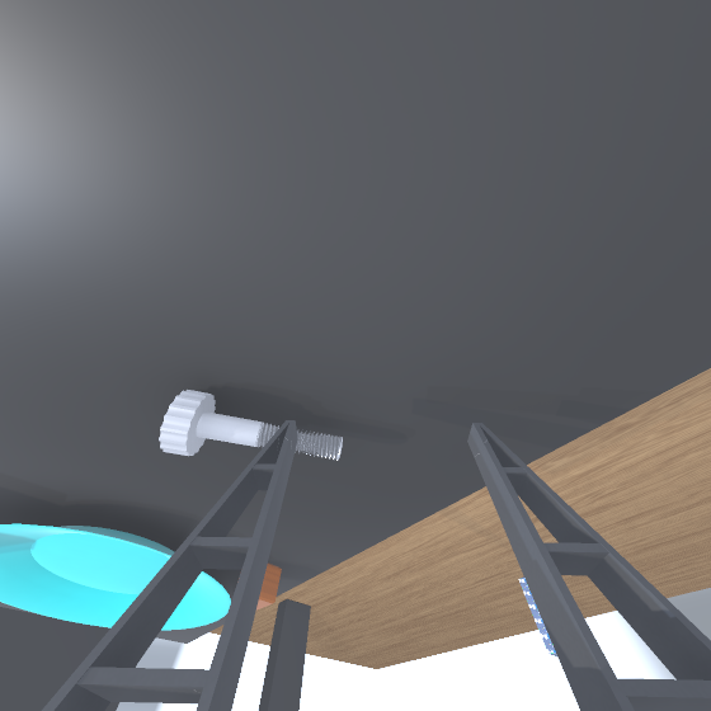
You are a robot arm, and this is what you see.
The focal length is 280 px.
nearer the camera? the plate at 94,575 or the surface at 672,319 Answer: the surface at 672,319
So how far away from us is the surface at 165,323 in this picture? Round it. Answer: roughly 12cm
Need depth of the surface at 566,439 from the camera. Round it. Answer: roughly 15cm
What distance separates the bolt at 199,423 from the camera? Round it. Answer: roughly 12cm
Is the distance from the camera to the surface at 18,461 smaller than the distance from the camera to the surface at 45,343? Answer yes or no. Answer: no
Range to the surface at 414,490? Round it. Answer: roughly 18cm
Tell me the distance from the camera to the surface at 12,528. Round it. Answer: roughly 18cm
